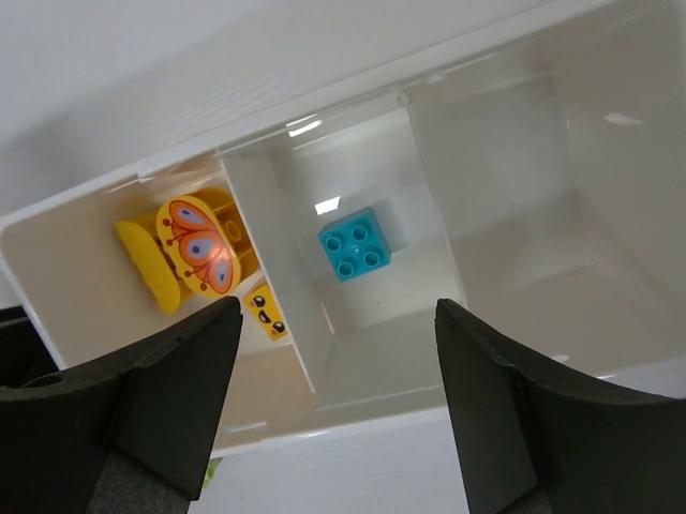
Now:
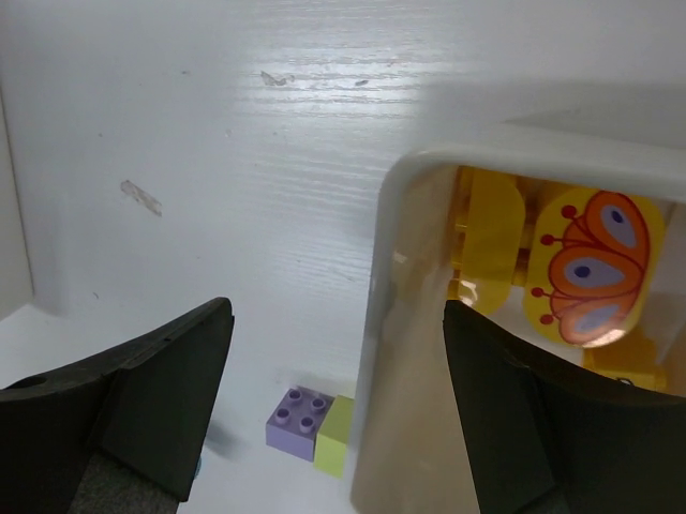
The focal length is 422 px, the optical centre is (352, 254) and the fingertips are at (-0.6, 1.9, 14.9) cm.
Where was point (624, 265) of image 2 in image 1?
[208, 234]
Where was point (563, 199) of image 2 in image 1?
[159, 217]
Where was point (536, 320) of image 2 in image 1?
[200, 290]
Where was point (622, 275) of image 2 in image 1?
[212, 240]
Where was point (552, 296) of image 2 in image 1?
[195, 271]
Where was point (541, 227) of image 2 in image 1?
[162, 237]
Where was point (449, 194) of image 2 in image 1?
[115, 245]
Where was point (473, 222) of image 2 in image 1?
[134, 255]
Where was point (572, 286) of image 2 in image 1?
[198, 260]
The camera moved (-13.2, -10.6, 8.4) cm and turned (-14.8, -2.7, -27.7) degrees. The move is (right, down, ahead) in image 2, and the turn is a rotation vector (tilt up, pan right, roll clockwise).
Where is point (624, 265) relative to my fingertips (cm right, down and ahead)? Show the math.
Same point in image 1: (208, 234)
Lens distortion: small
Corrected for the turn = (208, 234) rotated by (14.8, 2.7, 27.7) degrees = (274, 61)
Disparity in x = 274 - 624 = -350 px
Pixels from centre = 274 - 352 = -78 px
Depth = (focal length * move right - pixels from centre * move ahead) / disparity = (422 * (-13.2) - (-78) * 8.4) / (-350) = (-5570.4 - (-655.2)) / (-350) = -4915.2 / (-350) = 14.0 cm
Right of the camera = (x - centre x) * depth / focal length = (624 - 352) * 14.0 / 422 = 9.0 cm
Down from the camera = (y - centre y) * depth / focal length = (265 - 254) * 14.0 / 422 = 0.4 cm
Offset = (right, down, depth) - fingertips = (9.0, 0.4, 14.0) - (-0.6, 1.9, 14.9) = (9.6, -1.5, -0.9) cm
Between the fingers? no
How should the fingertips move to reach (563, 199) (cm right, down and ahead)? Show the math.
Same point in image 1: (159, 217)
Lens distortion: small
Corrected for the turn = (159, 217) rotated by (14.8, 2.7, 27.7) degrees = (235, 19)
Disparity in x = 235 - 563 = -328 px
Pixels from centre = 235 - 352 = -117 px
Depth = (focal length * move right - pixels from centre * move ahead) / disparity = (422 * (-13.2) - (-117) * 8.4) / (-328) = (-5570.4 - (-982.8)) / (-328) = -4587.6 / (-328) = 14.0 cm
Right of the camera = (x - centre x) * depth / focal length = (563 - 352) * 14.0 / 422 = 7.0 cm
Down from the camera = (y - centre y) * depth / focal length = (199 - 254) * 14.0 / 422 = -1.8 cm
Offset = (right, down, depth) - fingertips = (7.0, -1.8, 14.0) - (-0.6, 1.9, 14.9) = (7.6, -3.7, -0.9) cm
Between the fingers? no
